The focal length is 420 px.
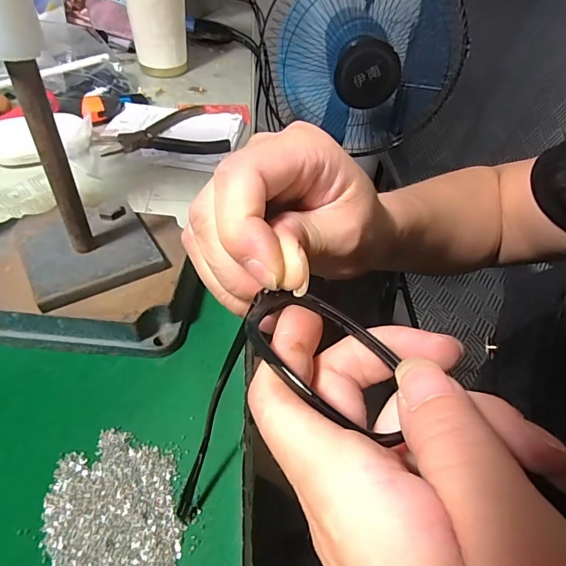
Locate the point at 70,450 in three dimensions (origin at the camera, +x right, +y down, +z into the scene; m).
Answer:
(-0.118, 0.094, 0.239)

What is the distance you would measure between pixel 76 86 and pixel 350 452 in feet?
1.792

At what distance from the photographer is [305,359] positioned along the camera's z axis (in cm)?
13.0

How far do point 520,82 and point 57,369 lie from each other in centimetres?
112.8

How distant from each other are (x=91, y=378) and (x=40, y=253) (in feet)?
0.299

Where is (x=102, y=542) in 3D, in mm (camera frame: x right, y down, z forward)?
(-88, 127, 210)

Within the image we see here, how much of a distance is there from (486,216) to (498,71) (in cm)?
86.7

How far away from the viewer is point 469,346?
0.784m

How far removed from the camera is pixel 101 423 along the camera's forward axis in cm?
25.0

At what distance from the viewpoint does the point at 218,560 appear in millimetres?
209

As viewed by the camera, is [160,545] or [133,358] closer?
[160,545]

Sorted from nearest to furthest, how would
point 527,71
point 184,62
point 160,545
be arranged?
point 160,545, point 184,62, point 527,71

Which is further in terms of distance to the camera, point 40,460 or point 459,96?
point 459,96

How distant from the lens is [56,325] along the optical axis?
0.266 m

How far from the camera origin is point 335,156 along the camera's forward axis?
0.163 meters

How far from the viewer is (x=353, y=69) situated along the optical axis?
1.994ft

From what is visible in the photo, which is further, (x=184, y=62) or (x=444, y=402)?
(x=184, y=62)

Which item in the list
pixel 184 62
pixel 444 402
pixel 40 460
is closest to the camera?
pixel 444 402

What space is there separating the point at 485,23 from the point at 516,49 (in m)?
0.101

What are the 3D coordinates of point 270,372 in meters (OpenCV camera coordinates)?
(-0.003, 0.026, 0.125)

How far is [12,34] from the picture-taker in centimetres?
18.1

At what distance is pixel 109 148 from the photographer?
16.55 inches

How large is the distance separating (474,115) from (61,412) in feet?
3.558
